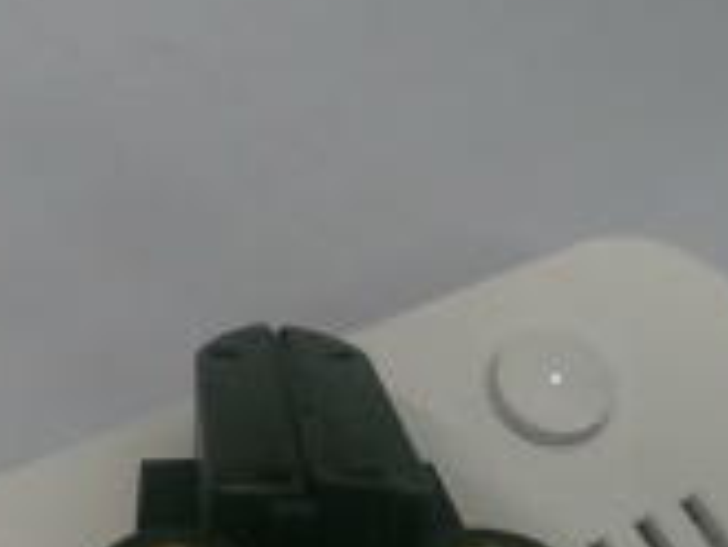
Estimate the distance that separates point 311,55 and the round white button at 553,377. 9.7 cm
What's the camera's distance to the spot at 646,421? 12.5 cm
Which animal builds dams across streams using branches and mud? The beaver
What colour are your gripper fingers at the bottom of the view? Black
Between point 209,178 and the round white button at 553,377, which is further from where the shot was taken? point 209,178
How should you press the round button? Keep your fingers closed and push gently straight down on its centre.
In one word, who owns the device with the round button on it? Unknown
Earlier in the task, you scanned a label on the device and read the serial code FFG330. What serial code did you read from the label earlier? FFG330
